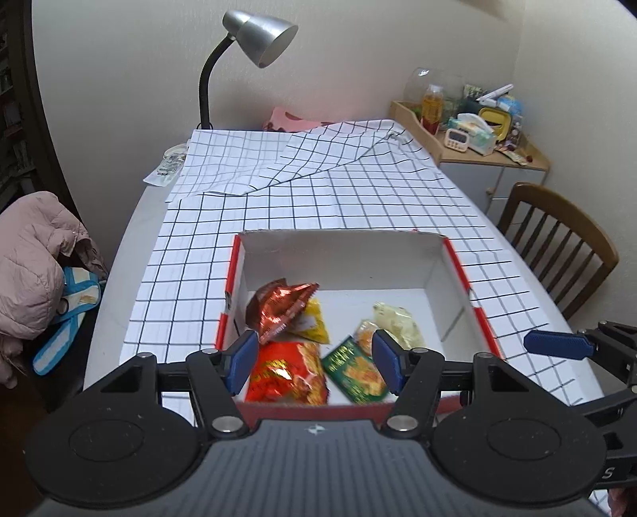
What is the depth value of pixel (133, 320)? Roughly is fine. It's roughly 0.38 m from the lens.
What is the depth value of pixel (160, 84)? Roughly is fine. It's roughly 0.71 m from the lens.
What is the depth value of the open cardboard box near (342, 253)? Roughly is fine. It's roughly 0.39 m from the lens.
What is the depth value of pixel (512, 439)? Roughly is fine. It's roughly 0.05 m from the lens.
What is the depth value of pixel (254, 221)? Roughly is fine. It's roughly 0.55 m from the lens.
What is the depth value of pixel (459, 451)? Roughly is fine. It's roughly 0.05 m from the lens.
